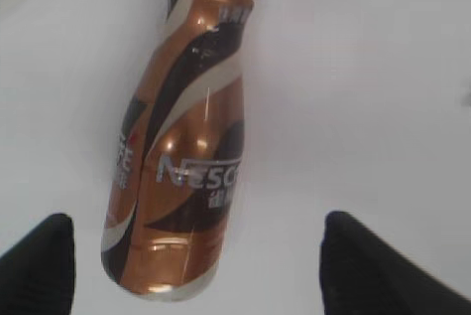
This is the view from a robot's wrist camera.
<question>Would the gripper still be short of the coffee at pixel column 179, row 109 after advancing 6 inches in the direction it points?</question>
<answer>No.</answer>
